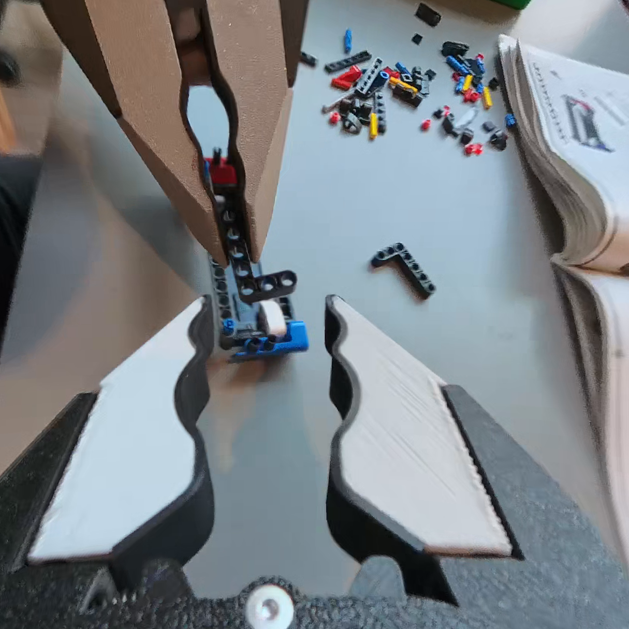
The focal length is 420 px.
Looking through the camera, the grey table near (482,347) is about 10.4 inches away.
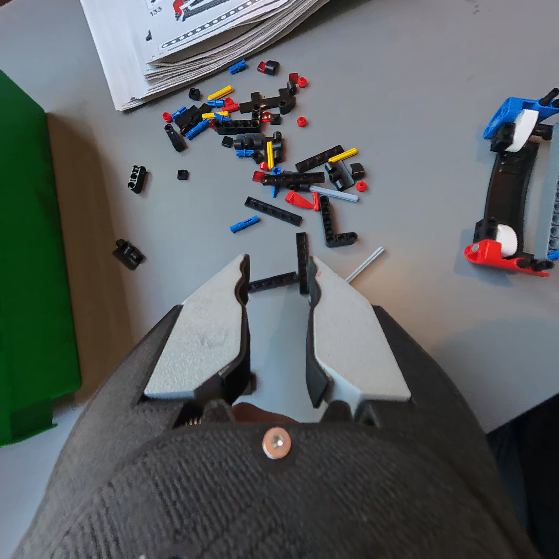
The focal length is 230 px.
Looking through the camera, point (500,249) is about 5.8 inches away.
